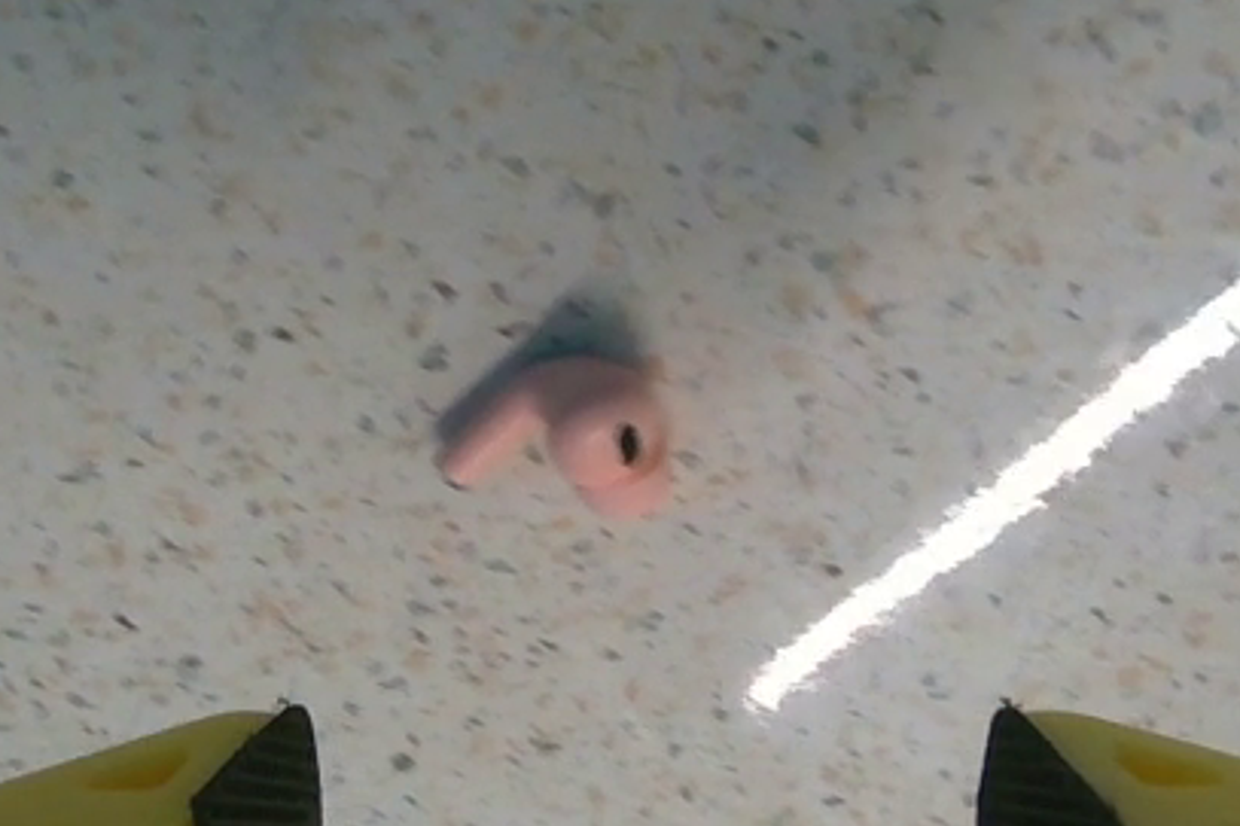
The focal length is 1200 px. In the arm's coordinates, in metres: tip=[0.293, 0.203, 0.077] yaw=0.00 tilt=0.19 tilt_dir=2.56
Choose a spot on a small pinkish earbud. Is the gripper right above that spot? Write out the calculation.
Small pinkish earbud: pixel (595, 409)
Spot straight below the gripper: (725, 417)
Gap right in the image ≈ -0.017 m
Gap up in the image ≈ 0.002 m
Image right, in the arm's axes = (cos(yaw), sin(yaw)) = (cos(0.00), sin(0.00)) = (1.000, 0.000)
Image up, in the arm's axes = (-sin(yaw), cos(yaw)) = (0.000, 1.000)
Move = gap right * image right + gap up * image up = -0.017 * (1.000, 0.000) + 0.002 * (0.000, 1.000) = (-0.017, 0.002) m
Goal = tip + move = (0.293, 0.203) + (-0.017, 0.002) = (0.276, 0.205) m
Length of the move = sqrt((-0.017)^2 + 0.002^2) = 0.017 m
Lined up (within 0.02 m)? 0.017 < 0.02, so yes
